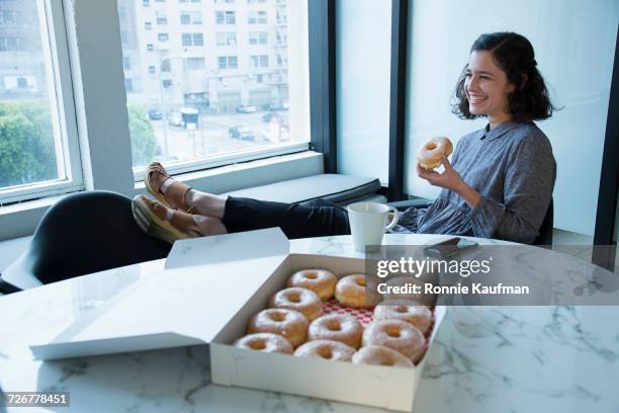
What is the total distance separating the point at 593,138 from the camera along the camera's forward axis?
2.59m

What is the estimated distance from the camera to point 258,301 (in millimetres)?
1075

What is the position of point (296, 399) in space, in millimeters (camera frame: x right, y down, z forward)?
(-19, 287, 875)

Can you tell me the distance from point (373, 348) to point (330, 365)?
86 mm

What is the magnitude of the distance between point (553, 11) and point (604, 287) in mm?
1774

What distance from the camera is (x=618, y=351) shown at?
3.31 feet

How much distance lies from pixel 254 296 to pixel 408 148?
2.54 metres

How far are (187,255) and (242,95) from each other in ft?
7.67

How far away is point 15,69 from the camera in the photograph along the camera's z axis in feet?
8.41

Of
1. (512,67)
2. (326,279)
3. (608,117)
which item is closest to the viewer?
(326,279)

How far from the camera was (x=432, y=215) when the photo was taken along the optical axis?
7.14 feet

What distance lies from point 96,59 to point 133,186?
2.01ft

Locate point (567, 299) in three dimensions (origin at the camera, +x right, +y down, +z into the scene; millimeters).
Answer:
(537, 192, 1220)

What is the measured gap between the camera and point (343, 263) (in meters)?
1.26

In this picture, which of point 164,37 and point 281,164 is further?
point 281,164

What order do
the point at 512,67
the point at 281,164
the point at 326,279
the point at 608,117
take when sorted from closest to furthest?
the point at 326,279 → the point at 512,67 → the point at 608,117 → the point at 281,164

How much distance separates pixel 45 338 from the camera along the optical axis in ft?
3.54

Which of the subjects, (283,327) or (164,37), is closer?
(283,327)

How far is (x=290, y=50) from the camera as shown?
3705 mm

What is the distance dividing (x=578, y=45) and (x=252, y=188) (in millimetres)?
1820

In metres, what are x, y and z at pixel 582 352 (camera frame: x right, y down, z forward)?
(0.47, 0.25, 1.01)

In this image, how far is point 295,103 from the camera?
3.81m

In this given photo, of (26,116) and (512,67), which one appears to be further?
(26,116)
